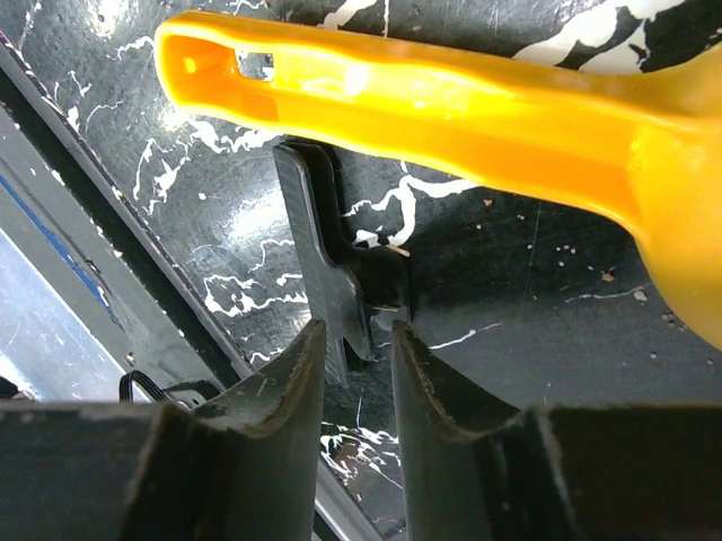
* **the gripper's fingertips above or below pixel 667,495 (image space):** above
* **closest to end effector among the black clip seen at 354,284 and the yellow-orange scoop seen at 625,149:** black clip
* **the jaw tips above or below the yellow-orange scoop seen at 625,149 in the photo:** below
